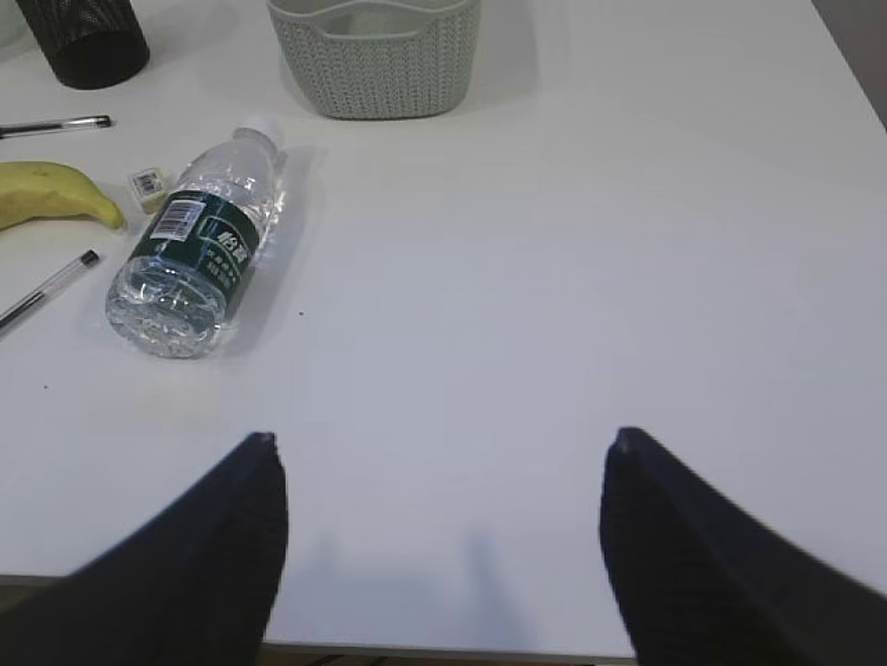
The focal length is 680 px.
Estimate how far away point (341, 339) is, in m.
0.403
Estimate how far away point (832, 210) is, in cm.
45.1
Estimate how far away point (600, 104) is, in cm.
53.1
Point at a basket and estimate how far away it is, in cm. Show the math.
Pixel: (374, 63)
Opposite edges: (284, 60), (473, 60)
Size in the image = 473 − 284 = 189 px
True size ≈ 13.8 cm
Depth = focal length × true size / size in the image = 680 × 13.8 / 189 = 49.7 cm
